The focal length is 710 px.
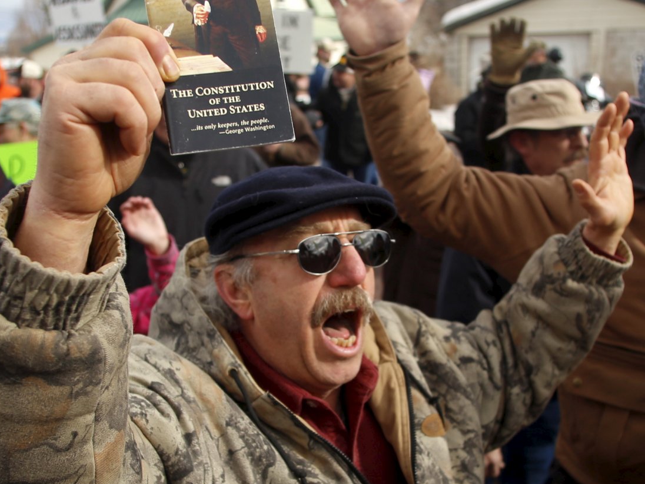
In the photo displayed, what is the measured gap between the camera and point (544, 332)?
5.90 ft

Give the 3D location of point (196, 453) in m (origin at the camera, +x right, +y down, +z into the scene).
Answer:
(-0.22, 0.36, 1.19)

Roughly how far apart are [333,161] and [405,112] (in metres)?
6.57

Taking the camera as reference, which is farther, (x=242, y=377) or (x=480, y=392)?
(x=480, y=392)

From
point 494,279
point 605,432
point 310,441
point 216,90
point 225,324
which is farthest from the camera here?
point 494,279

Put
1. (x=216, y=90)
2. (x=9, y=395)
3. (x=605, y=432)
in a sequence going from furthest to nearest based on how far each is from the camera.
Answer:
(x=605, y=432) > (x=216, y=90) > (x=9, y=395)

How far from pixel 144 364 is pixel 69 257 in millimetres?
423

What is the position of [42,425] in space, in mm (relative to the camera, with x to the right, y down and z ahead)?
(-361, 236, 893)

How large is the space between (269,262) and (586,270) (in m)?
0.77

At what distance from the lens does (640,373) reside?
2149 mm

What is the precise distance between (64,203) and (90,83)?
0.51 feet

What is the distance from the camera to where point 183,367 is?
135cm

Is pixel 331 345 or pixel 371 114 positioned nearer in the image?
pixel 331 345

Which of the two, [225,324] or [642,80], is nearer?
[225,324]

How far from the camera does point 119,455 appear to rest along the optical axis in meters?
0.98

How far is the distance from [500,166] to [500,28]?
106cm

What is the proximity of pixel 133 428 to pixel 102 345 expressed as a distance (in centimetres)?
26

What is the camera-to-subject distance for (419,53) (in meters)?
12.3

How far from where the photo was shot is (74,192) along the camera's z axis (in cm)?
92

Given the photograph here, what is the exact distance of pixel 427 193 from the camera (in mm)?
2326

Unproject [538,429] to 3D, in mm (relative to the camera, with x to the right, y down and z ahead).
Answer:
(1110, 968, 3590)

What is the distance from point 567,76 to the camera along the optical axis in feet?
14.7

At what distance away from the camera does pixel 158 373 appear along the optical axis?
1279 millimetres
